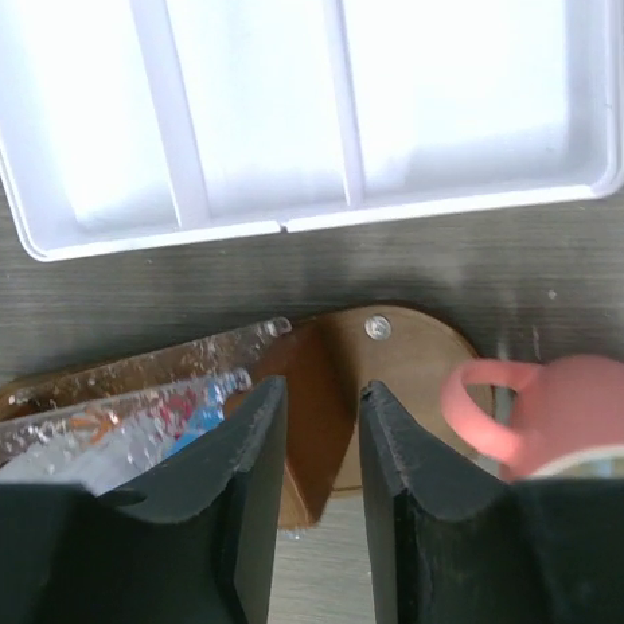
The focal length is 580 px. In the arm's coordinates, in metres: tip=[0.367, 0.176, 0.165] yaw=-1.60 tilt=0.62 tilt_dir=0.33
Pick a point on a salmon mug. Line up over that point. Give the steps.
Salmon mug: at (596, 426)
Where the gripper would land: (397, 270)
Error right in the image ~ 0.080 m
Error up in the image ~ -0.032 m
Image right, in the arm's axes = (cos(yaw), sin(yaw)) = (cos(-1.60), sin(-1.60)) = (-0.029, -1.000)
Image up, in the arm's axes = (-sin(yaw), cos(yaw)) = (1.000, -0.029)
Move = error right * image right + error up * image up = 0.080 * (-0.029, -1.000) + (-0.032) * (1.000, -0.029) = (-0.034, -0.079) m
Goal = tip + move = (0.367, 0.176) + (-0.034, -0.079) = (0.333, 0.097) m
Length of the move = sqrt((-0.034)**2 + (-0.079)**2) = 0.086 m
Lined up before moving (within 0.02 m)? 0.086 >= 0.02, so no
